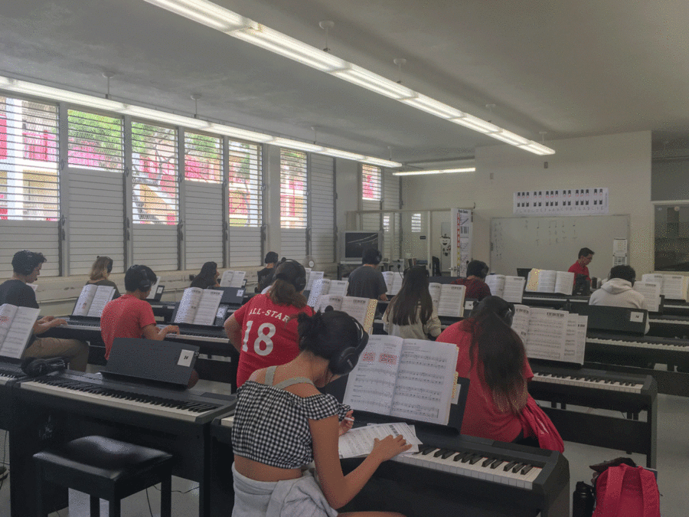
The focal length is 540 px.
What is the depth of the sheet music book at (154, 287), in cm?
674.2
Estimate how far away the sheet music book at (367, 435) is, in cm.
193.5
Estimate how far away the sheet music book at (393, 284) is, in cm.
737.5
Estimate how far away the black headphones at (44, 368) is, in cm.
300.8
